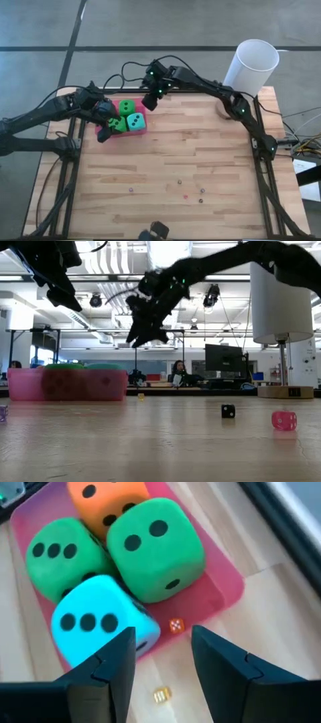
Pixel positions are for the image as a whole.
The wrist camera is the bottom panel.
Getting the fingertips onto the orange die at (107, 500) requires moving 5.2 centimetres to the left, 7.3 centimetres up and 15.1 centimetres forward.
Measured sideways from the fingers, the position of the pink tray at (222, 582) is 7.5 centimetres to the right.
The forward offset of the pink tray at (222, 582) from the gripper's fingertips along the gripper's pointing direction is 14.5 centimetres.
